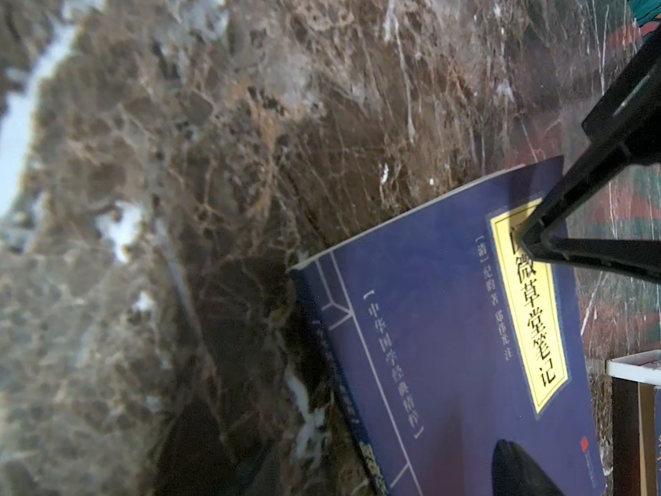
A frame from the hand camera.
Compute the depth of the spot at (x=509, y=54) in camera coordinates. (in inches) 7.8 inches
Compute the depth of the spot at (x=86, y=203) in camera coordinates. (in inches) 3.3 inches
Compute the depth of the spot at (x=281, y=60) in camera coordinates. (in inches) 4.5 inches
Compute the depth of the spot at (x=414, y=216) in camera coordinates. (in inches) 4.5 inches
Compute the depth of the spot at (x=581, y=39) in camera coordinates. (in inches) 10.7 inches
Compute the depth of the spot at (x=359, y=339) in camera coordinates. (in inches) 3.8 inches
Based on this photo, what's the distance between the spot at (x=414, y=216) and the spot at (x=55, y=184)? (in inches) 3.7 inches
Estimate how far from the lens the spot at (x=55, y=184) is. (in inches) 3.3 inches
